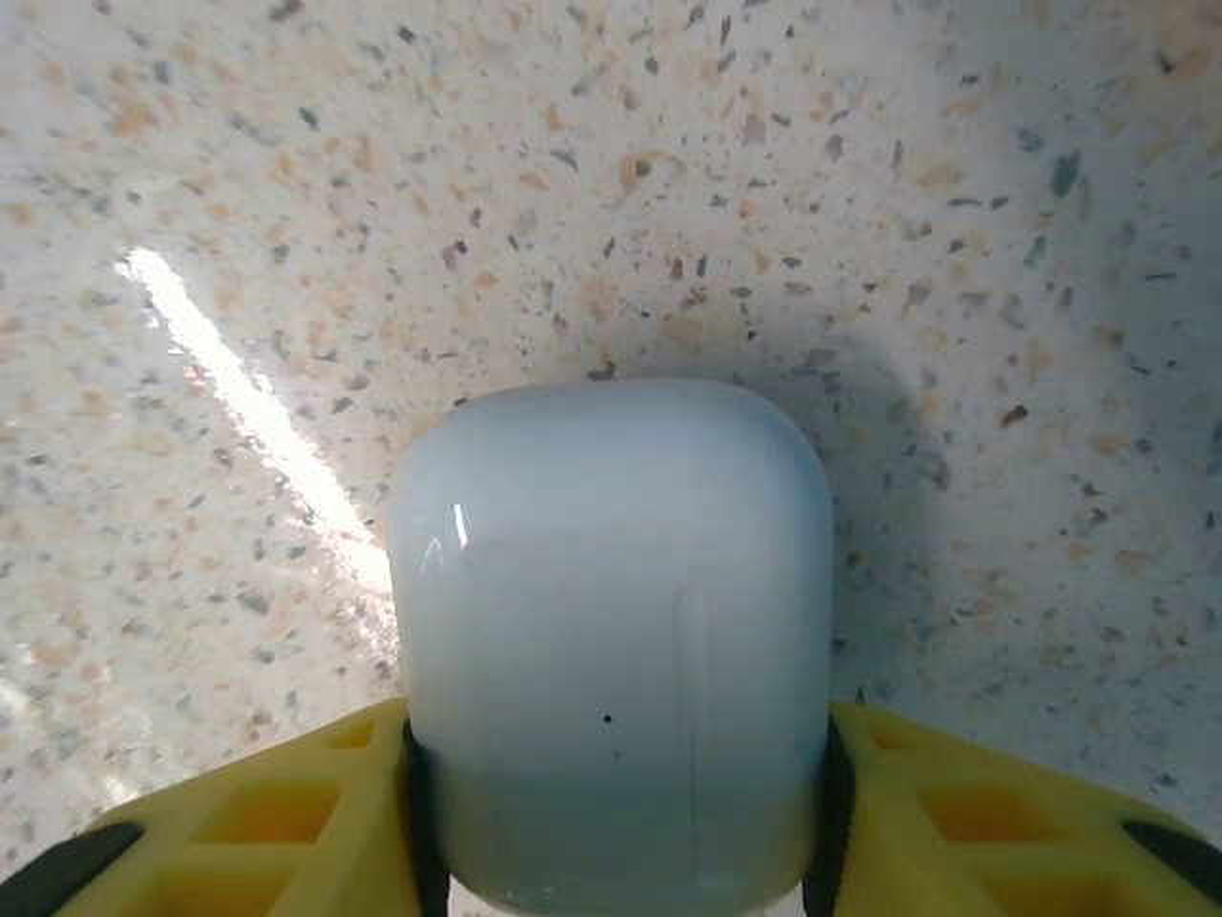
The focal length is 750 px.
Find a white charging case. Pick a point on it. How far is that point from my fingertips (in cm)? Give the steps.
Where the fingertips would meet: pixel (624, 743), depth: about 9.3 cm
White charging case: pixel (613, 545), depth: about 6.8 cm
Forward = object depth - fingertip depth = 6.8 - 9.3 = -2.5 cm
Right of the fingertips: about -0.1 cm
Down from the fingertips: about -2.7 cm
Straight-line distance = sqrt(forward^2 + right^2 + down^2) = sqrt((-2.5)^2 + (-0.1)^2 + (-2.7)^2) = 3.7 cm
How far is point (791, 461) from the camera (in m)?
0.070
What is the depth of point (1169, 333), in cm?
9.2
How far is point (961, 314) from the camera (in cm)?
9.3
